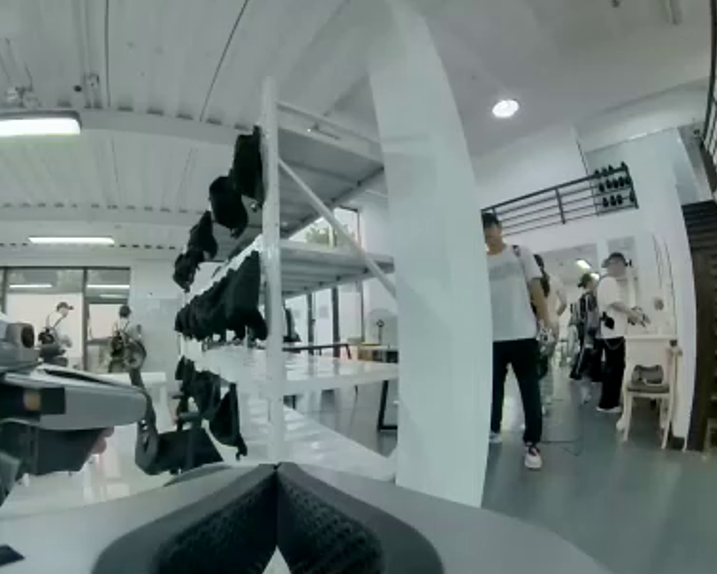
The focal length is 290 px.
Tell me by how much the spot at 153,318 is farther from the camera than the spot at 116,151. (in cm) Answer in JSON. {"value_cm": 195}
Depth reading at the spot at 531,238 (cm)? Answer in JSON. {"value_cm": 539}
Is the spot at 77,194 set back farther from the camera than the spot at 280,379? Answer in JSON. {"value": true}
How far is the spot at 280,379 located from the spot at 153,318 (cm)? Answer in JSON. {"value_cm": 457}
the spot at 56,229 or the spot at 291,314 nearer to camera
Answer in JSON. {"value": "spot at 56,229"}
